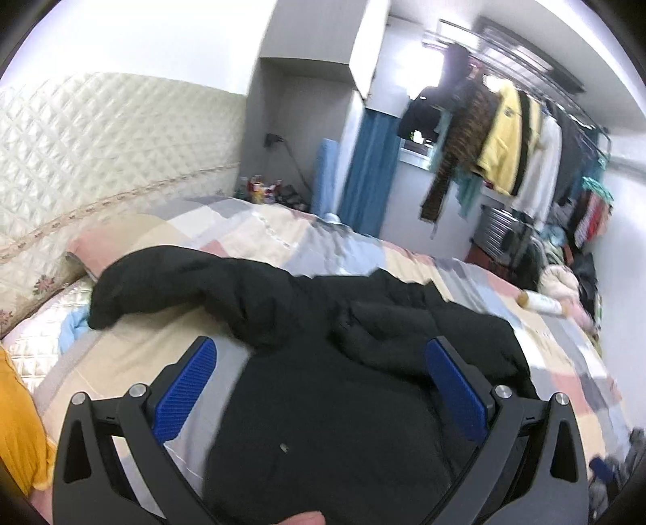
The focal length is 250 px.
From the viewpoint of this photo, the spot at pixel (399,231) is 2.3 m away.
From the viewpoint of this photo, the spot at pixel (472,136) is 1.0 m away.
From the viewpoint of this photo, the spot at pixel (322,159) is 1.0 m away.
